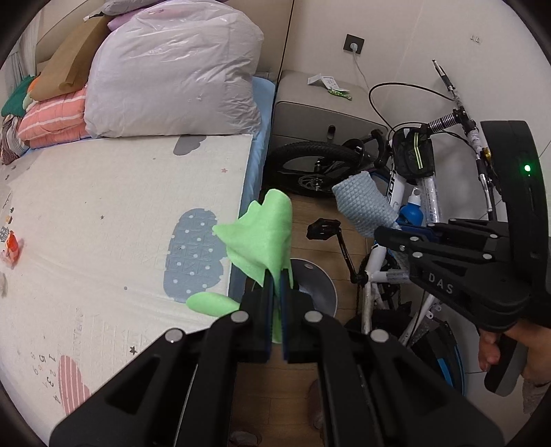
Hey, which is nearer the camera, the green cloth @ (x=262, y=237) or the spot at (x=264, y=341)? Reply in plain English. The closer one is the spot at (x=264, y=341).
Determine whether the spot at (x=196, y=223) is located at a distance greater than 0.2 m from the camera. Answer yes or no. Yes.
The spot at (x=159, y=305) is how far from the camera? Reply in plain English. The spot at (x=159, y=305) sits about 0.258 m away.
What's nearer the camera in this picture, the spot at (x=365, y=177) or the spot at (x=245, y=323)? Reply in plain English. The spot at (x=245, y=323).
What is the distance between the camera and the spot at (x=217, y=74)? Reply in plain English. Roughly 0.346 m from the viewpoint.
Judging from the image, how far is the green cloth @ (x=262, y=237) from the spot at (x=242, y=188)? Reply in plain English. They're about 0.269 m apart.
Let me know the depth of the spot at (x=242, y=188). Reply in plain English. Maybe 0.382 m.
